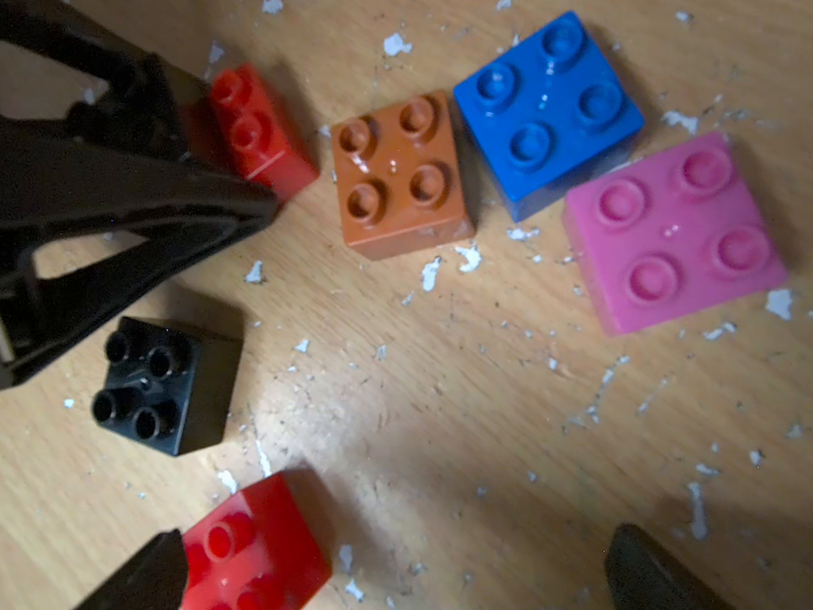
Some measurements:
For a two-finger grasp, how wide is the lone brick in meters? 0.036
How much distance separates the camera from the lone brick in meters? 0.125
